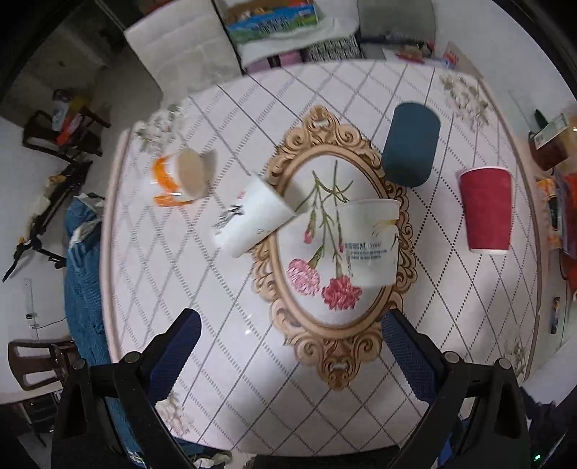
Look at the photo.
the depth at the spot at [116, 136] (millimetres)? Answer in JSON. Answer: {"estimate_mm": 1371}
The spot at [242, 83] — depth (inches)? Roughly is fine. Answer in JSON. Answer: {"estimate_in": 13}
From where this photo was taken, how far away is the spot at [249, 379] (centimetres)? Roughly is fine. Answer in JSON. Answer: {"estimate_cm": 27}
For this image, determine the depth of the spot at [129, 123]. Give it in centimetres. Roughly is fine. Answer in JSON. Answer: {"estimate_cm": 136}
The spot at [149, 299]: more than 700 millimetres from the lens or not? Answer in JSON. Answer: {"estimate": false}
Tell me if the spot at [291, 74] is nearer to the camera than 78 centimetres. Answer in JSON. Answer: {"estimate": true}
